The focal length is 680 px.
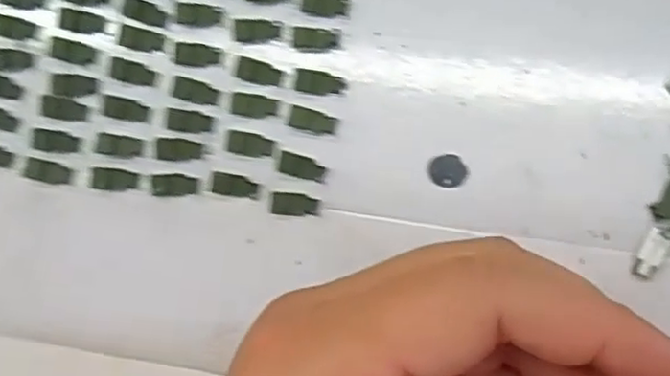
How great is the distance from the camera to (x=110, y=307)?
0.749 ft

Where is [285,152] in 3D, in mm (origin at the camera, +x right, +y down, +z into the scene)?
(-14, -11, 206)

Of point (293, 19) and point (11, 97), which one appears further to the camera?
point (11, 97)

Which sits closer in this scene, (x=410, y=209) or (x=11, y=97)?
(x=410, y=209)

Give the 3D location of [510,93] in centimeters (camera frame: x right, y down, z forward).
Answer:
(5.2, -2.8, 19.4)

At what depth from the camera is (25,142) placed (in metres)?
0.230

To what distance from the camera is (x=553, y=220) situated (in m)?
0.191

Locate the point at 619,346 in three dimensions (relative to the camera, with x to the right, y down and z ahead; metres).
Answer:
(0.053, 0.030, 0.120)

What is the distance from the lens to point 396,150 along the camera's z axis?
0.662 ft

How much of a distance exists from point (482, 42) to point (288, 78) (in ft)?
0.194

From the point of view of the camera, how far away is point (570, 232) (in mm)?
190

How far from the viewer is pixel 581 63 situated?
0.624 feet

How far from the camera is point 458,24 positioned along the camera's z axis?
0.650 ft

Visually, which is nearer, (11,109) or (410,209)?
(410,209)

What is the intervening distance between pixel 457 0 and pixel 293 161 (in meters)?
0.069

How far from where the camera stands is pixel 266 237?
0.696 feet

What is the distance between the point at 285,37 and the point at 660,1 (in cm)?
11.2

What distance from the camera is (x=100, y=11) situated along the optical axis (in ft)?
0.734

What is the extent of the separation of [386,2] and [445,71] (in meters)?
0.028

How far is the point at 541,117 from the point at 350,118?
0.187 ft
